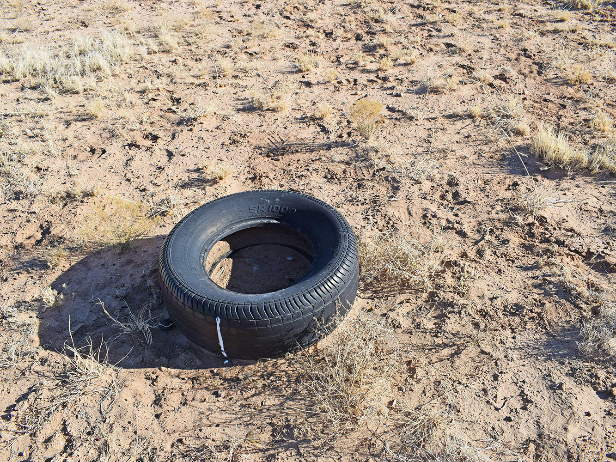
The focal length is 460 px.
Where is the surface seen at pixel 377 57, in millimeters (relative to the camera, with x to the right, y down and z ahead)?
(1265, -3155, 8317)

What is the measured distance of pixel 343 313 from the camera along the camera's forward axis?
12.8ft

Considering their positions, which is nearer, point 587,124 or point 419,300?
point 419,300

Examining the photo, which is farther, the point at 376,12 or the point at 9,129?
the point at 376,12

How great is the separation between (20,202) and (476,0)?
31.8 ft

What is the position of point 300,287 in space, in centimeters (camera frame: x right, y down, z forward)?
(-6, 45, 361)

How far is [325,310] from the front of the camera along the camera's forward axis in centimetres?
366

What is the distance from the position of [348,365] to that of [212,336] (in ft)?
3.57

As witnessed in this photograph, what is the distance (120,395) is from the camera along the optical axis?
3.61 m

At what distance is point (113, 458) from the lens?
3.24 metres

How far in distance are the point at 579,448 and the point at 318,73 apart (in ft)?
21.5

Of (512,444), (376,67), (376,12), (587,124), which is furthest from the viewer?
(376,12)

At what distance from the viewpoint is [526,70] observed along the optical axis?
774 cm

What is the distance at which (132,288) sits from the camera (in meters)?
4.50

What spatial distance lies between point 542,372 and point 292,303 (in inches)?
82.1

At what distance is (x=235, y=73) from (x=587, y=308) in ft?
20.8

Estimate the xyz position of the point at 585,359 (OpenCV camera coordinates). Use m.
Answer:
(2.26, 1.05, 3.73)

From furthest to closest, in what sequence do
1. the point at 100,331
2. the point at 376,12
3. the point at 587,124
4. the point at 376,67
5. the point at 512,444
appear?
the point at 376,12
the point at 376,67
the point at 587,124
the point at 100,331
the point at 512,444

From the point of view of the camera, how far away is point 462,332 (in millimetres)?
4001

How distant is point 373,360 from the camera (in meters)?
3.65

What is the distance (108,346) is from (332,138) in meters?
3.94

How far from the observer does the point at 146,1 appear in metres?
10.6

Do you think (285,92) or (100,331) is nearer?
(100,331)
